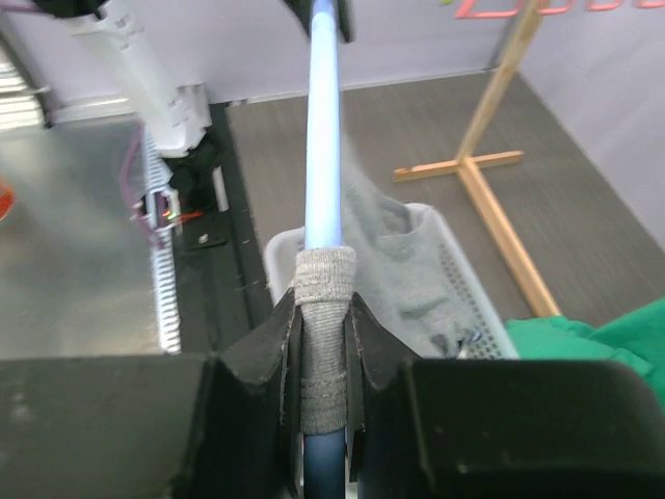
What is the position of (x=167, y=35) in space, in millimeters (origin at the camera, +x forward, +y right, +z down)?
(760, -314, -402)

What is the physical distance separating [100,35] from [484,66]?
0.915 m

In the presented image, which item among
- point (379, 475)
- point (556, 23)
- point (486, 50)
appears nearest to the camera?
point (379, 475)

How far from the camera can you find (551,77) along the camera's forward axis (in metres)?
0.897

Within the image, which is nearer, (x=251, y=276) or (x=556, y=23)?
(x=251, y=276)

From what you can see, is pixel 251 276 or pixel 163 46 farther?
pixel 163 46

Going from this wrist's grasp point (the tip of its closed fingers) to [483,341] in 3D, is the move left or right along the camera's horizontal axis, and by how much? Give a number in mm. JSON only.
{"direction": "right", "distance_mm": 199}

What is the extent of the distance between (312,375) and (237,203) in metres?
0.647

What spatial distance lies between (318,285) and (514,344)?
513 mm

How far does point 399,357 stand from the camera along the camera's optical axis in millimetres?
83

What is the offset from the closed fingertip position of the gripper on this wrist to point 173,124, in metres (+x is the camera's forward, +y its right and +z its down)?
(0.388, -0.211, -0.184)

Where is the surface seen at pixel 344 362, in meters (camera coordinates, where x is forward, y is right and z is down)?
(0.108, 0.003, 0.030)

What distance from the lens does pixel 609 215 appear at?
2.501 feet

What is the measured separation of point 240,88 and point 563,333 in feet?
2.580

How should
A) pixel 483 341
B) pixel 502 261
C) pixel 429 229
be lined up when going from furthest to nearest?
1. pixel 502 261
2. pixel 429 229
3. pixel 483 341

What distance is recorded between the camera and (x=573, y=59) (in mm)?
836

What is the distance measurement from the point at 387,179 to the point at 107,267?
1.645 ft

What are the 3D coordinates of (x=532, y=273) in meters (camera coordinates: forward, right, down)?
(0.638, 0.313, 0.039)

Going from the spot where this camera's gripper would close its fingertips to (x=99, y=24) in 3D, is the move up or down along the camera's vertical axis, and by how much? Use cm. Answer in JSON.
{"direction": "up", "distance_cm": 25.0}

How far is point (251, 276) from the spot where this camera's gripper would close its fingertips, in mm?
518

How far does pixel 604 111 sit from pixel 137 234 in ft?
2.952

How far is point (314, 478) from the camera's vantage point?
0.100 m

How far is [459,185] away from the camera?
0.774 metres

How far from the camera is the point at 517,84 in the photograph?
951 millimetres

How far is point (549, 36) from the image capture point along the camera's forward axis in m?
0.880

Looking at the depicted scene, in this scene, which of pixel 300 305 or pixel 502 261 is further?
pixel 502 261

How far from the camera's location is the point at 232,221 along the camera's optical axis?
69.9 cm
